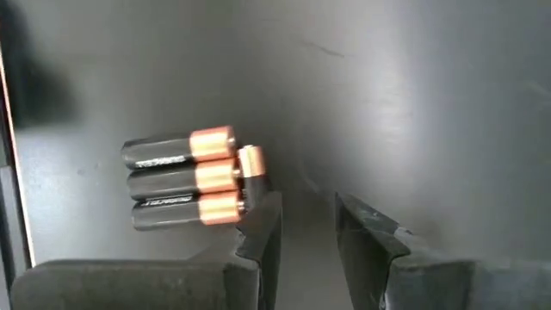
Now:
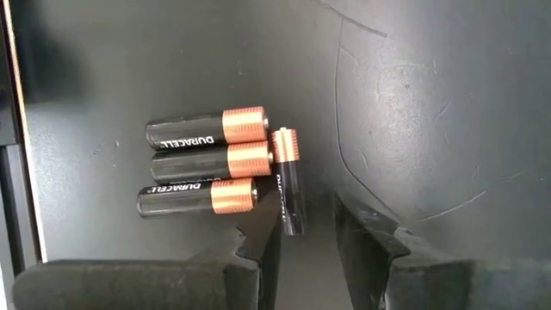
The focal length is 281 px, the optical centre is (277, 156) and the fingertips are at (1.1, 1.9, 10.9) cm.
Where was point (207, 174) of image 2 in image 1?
[181, 190]
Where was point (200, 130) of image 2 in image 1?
[171, 150]
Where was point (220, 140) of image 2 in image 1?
[190, 159]
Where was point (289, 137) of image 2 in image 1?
[254, 154]
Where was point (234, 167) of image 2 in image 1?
[203, 183]
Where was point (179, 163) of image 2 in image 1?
[153, 181]
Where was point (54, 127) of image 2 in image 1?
[42, 149]
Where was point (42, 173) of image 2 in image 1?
[31, 193]
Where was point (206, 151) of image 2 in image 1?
[177, 169]
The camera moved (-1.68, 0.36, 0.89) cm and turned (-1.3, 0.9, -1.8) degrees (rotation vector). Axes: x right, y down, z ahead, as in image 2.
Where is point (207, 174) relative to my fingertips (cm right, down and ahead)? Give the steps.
Same point in image 1: (181, 190)
Lens distortion: small
Corrected for the turn = (181, 190) rotated by (1.3, -0.9, 1.8) degrees = (175, 181)
Shift in x = 175 - 207 = -32 px
Pixels from centre = 175 - 277 = -102 px
Depth = (focal length * move right - pixels from centre * move ahead) / shift = (281 * (-1.68) - (-102) * 0.89) / (-32) = (-472.08 - (-90.78)) / (-32) = -381.3 / (-32) = 11.9 cm
Right of the camera = (x - centre x) * depth / focal length = (207 - 277) * 11.9 / 281 = -3.0 cm
Down from the camera = (y - centre y) * depth / focal length = (174 - 156) * 11.9 / 281 = 0.8 cm
From the fingertips = (right, down, depth) - fingertips = (-3.0, 0.8, 11.9) - (1.1, 1.9, 10.9) = (-4.1, -1.1, 1.0) cm
Would the fingertips close on that exact spot? maybe
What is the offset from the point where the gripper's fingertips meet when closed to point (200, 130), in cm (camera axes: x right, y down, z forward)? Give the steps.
Same point in image 1: (171, 150)
Lens distortion: small
Corrected for the turn = (171, 150) rotated by (1.3, -0.9, 1.8) degrees = (166, 140)
Shift in x = 166 - 200 = -34 px
Pixels from centre = 166 - 277 = -111 px
Depth = (focal length * move right - pixels from centre * move ahead) / shift = (281 * (-1.68) - (-111) * 0.89) / (-34) = (-472.08 - (-98.79)) / (-34) = -373.29 / (-34) = 11.0 cm
Right of the camera = (x - centre x) * depth / focal length = (200 - 277) * 11.0 / 281 = -3.0 cm
Down from the camera = (y - centre y) * depth / focal length = (130 - 156) * 11.0 / 281 = -1.0 cm
From the fingertips = (right, down, depth) - fingertips = (-3.0, -1.0, 11.0) - (1.1, 1.9, 10.9) = (-4.1, -2.9, 0.1) cm
Would the fingertips close on that exact spot? no
